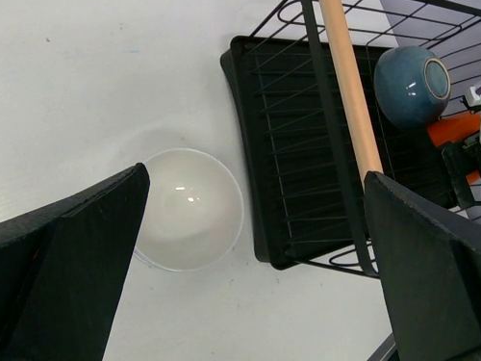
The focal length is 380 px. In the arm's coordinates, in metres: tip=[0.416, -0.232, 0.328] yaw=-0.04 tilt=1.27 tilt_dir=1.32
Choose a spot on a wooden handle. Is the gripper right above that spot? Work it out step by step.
Wooden handle: at (342, 53)
Going straight down, the gripper lands at: (104, 225)
Offset right in the picture ≈ 0.124 m
Offset up in the picture ≈ 0.131 m
Picture right, in the arm's axes = (cos(yaw), sin(yaw)) = (cos(-0.04), sin(-0.04)) = (0.999, -0.040)
Picture up, in the arm's axes = (-sin(yaw), cos(yaw)) = (0.040, 0.999)
Move = offset right × picture right + offset up × picture up = 0.124 × (0.999, -0.040) + 0.131 × (0.040, 0.999) = (0.129, 0.126) m
Target = tip + move = (0.416, -0.232) + (0.129, 0.126) = (0.545, -0.106) m
Length of the move = √(0.129² + 0.126²) = 0.180 m
Lined up (within 0.02 m)? 0.180 ≥ 0.02, so no
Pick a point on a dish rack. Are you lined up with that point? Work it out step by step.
Dish rack: at (306, 190)
Going straight down, the gripper lands at: (104, 225)
Offset right in the picture ≈ 0.242 m
Offset up in the picture ≈ 0.059 m
Picture right, in the arm's axes = (cos(yaw), sin(yaw)) = (cos(-0.04), sin(-0.04)) = (0.999, -0.040)
Picture up, in the arm's axes = (-sin(yaw), cos(yaw)) = (0.040, 0.999)
Move = offset right × picture right + offset up × picture up = 0.242 × (0.999, -0.040) + 0.059 × (0.040, 0.999) = (0.244, 0.049) m
Target = tip + move = (0.416, -0.232) + (0.244, 0.049) = (0.660, -0.183) m
Length of the move = √(0.244² + 0.049²) = 0.249 m
Lined up (within 0.02 m)? 0.249 ≥ 0.02, so no
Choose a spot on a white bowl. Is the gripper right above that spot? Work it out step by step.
White bowl: at (192, 219)
Going straight down, the gripper lands at: (104, 225)
Offset right in the picture ≈ 0.083 m
Offset up in the picture ≈ 0.009 m
Picture right, in the arm's axes = (cos(yaw), sin(yaw)) = (cos(-0.04), sin(-0.04)) = (0.999, -0.040)
Picture up, in the arm's axes = (-sin(yaw), cos(yaw)) = (0.040, 0.999)
Move = offset right × picture right + offset up × picture up = 0.083 × (0.999, -0.040) + 0.009 × (0.040, 0.999) = (0.083, 0.006) m
Target = tip + move = (0.416, -0.232) + (0.083, 0.006) = (0.499, -0.226) m
Length of the move = √(0.083² + 0.006²) = 0.083 m
Lined up (within 0.02 m)? 0.083 ≥ 0.02, so no
